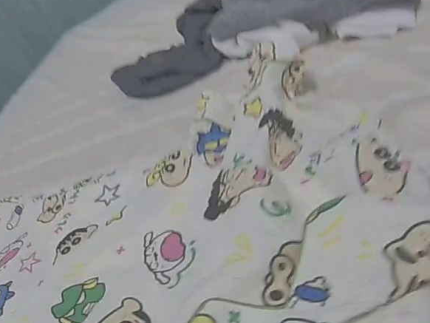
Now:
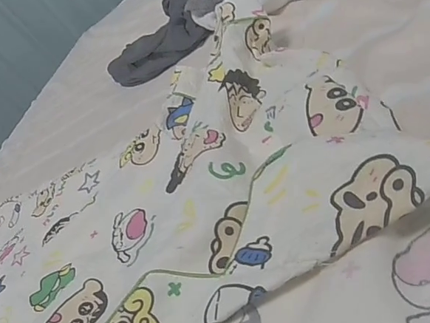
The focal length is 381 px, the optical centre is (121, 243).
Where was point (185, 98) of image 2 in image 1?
[215, 125]
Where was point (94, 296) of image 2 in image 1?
[134, 315]
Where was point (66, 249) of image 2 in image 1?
[88, 262]
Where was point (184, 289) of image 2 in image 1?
[243, 318]
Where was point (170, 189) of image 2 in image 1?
[209, 216]
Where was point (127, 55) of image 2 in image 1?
[140, 68]
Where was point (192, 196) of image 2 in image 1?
[246, 230]
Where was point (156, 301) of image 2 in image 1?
out of view
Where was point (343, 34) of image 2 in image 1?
[370, 90]
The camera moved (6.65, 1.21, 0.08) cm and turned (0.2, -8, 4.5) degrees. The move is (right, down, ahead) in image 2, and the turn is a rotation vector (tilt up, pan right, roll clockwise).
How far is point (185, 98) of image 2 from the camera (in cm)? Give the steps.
Same point in image 1: (215, 125)
Lens distortion: too large to triangulate
Depth ≈ 32.7 cm
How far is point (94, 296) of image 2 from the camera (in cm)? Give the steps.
Same point in image 1: (134, 315)
Lens distortion: small
With the camera's turn undone = (134, 315) rotated by (-0.2, 8, -4.5) degrees = (194, 314)
Shift in x = 194 − 94 = 100 px
Pixels from centre = 194 − 121 = 73 px
Depth = (focal length × move right − pixels from centre × move ahead) ÷ shift = (381 × 6.65 − 73 × 0.08) ÷ 100 = (2533.65 − 5.84) ÷ 100 = 2527.81 ÷ 100 = 25.3 cm
